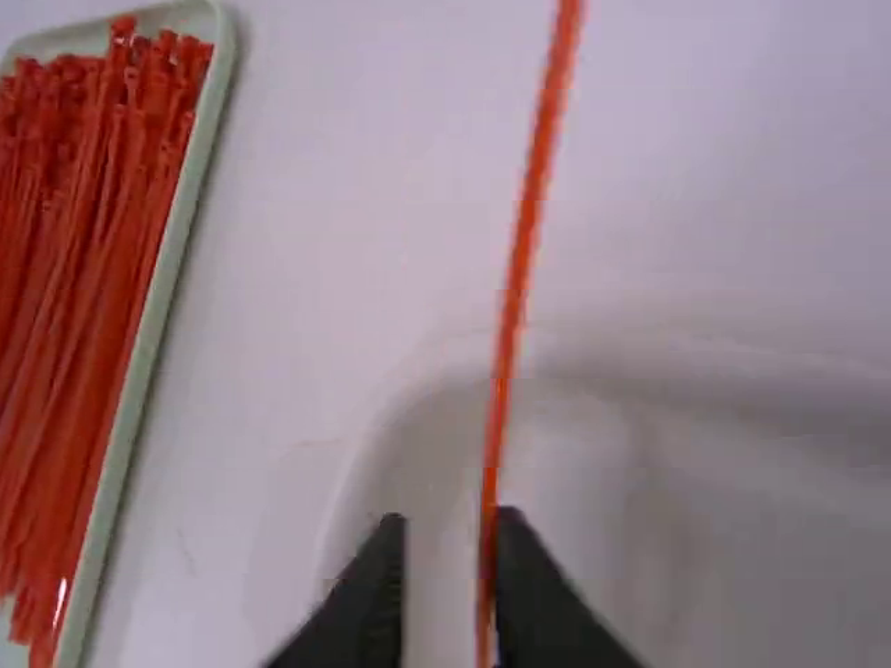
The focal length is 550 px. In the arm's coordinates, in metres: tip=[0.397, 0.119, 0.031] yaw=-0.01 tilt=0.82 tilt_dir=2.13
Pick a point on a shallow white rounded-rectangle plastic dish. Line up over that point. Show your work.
Shallow white rounded-rectangle plastic dish: at (202, 20)
Spot straight below the gripper: (451, 540)
Offset right in the picture ≈ -0.175 m
Offset up in the picture ≈ 0.232 m
Picture right, in the arm's axes = (cos(yaw), sin(yaw)) = (cos(-0.01), sin(-0.01)) = (1.000, -0.010)
Picture up, in the arm's axes = (-sin(yaw), cos(yaw)) = (0.010, 1.000)
Move = offset right × picture right + offset up × picture up = -0.175 × (1.000, -0.010) + 0.232 × (0.010, 1.000) = (-0.173, 0.234) m
New position = tip + move = (0.397, 0.119) + (-0.173, 0.234) = (0.224, 0.353) m
Length of the move = √((-0.173)² + 0.234²) = 0.291 m
Lined up to begin with (within 0.02 m)? 0.291 ≥ 0.02, so no
